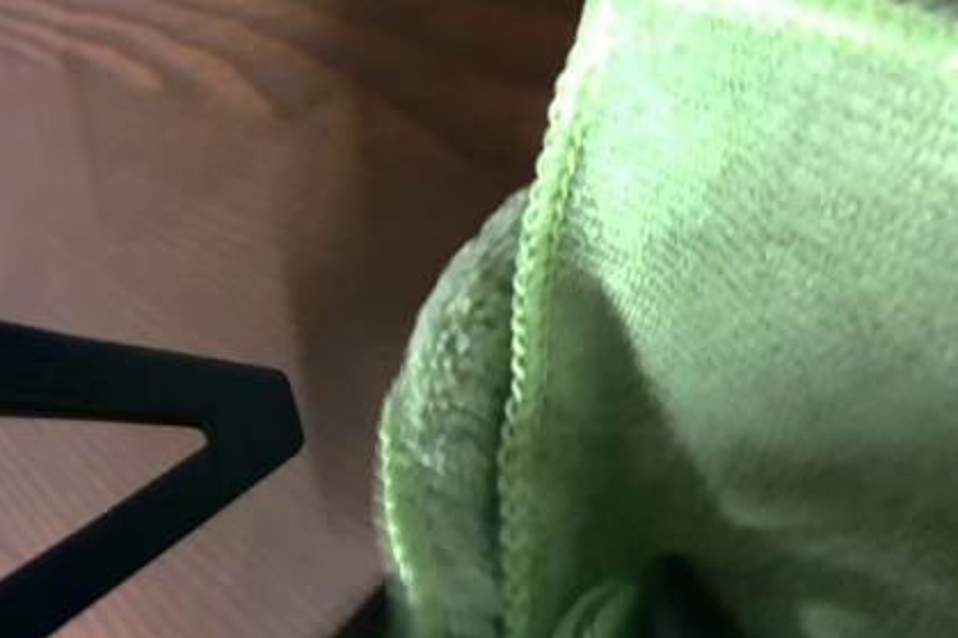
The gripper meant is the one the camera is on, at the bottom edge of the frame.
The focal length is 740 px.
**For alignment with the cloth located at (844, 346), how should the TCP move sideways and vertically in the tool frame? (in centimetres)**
Move the gripper 4.3cm right and 2.6cm up.

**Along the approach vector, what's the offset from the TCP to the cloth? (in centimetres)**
About 2.3cm along the axis.

